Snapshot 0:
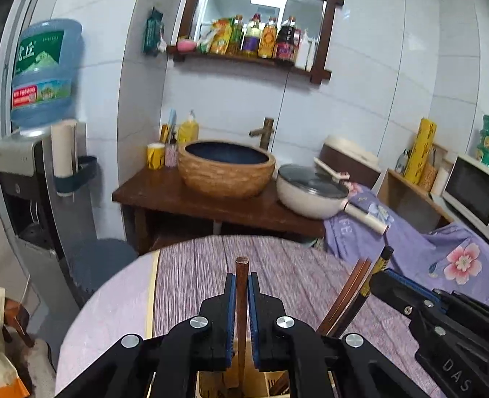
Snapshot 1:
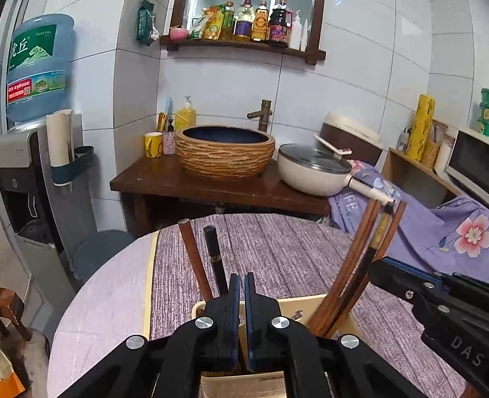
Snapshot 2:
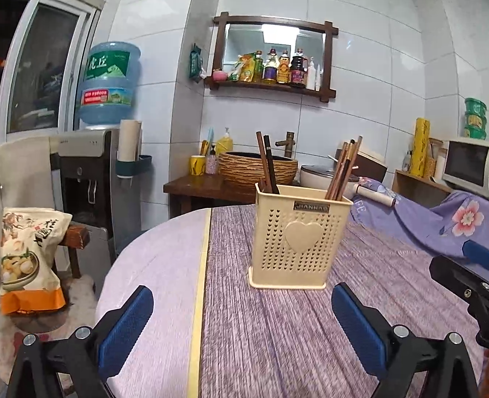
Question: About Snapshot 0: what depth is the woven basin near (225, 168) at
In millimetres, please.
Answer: Approx. 712 mm

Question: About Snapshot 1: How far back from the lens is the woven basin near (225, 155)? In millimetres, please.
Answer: Approx. 701 mm

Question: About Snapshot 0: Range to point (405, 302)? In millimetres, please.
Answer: Approx. 92 mm

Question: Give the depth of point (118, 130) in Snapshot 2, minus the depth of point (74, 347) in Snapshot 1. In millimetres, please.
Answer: 566 mm

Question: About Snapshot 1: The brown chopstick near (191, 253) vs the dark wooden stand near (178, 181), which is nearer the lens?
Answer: The brown chopstick

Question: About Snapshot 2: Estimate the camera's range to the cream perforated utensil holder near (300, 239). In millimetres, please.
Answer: Approx. 313 mm

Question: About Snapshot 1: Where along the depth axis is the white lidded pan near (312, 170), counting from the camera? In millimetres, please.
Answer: Approx. 695 mm

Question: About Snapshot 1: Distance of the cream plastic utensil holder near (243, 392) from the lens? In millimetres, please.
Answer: Approx. 144 mm

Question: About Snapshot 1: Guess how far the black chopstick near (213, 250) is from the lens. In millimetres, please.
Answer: Approx. 141 mm

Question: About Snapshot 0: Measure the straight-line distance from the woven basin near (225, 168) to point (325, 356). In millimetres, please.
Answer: Approx. 675 mm

